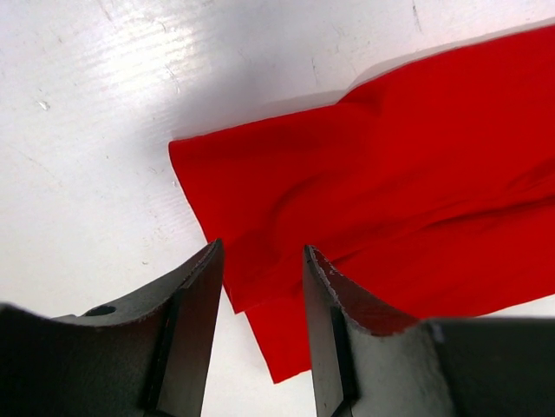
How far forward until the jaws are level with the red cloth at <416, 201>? 3.1 inches more.
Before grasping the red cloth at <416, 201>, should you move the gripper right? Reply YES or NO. YES.
